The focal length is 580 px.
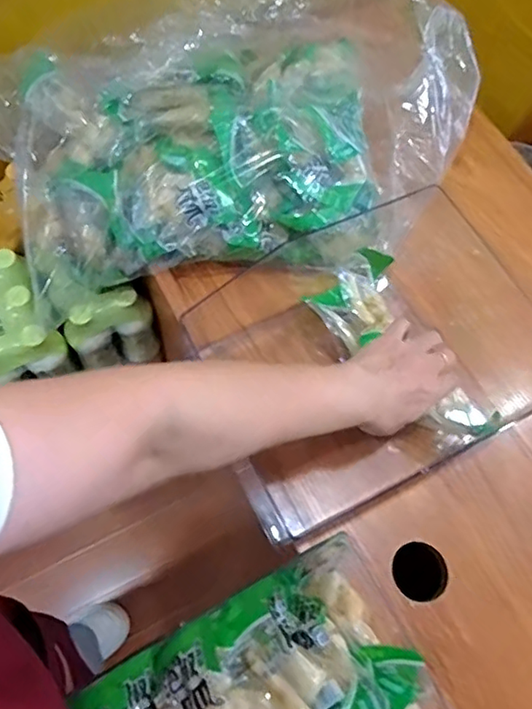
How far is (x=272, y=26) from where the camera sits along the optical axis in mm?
620

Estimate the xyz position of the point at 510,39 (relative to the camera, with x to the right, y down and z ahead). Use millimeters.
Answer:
(609, -787, 1461)

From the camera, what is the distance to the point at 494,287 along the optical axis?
628mm

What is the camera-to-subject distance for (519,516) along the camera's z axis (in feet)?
1.927

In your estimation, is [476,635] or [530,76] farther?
[530,76]

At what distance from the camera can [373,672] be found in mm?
418

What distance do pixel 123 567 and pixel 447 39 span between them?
3.588 ft

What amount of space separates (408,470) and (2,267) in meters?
0.539

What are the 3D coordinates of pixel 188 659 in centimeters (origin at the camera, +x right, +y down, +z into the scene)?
(-5.2, 20.1, 38.2)

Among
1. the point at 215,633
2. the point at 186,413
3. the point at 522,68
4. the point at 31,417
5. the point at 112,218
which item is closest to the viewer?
the point at 31,417

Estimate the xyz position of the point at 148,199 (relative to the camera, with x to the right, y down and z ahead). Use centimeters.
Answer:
(-12.1, -16.0, 58.6)

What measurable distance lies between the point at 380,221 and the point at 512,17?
1.147 metres

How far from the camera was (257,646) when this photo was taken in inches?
16.36

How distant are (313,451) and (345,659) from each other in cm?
20.4

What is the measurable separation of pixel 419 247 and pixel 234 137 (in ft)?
0.770

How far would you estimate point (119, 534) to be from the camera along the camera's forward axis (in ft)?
4.020

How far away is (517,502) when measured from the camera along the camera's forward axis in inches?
23.34

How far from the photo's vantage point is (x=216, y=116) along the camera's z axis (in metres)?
0.590

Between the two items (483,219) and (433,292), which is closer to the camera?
(433,292)

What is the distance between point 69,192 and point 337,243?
0.303 metres

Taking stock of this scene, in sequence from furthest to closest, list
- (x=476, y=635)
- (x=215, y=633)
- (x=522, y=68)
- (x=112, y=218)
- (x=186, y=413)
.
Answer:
1. (x=522, y=68)
2. (x=112, y=218)
3. (x=476, y=635)
4. (x=215, y=633)
5. (x=186, y=413)

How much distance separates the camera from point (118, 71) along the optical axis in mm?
615
